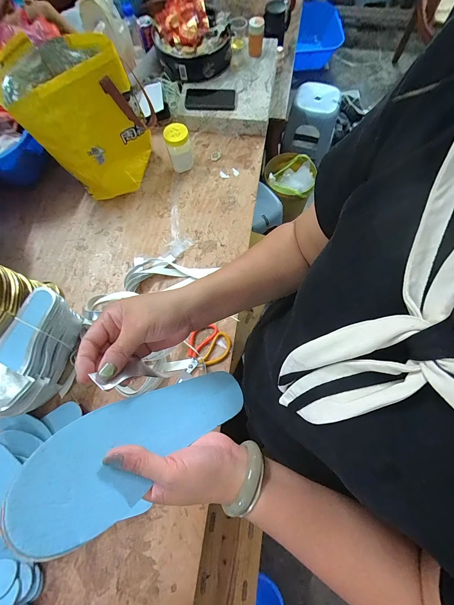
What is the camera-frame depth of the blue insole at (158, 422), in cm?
26.5
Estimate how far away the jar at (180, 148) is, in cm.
81.1
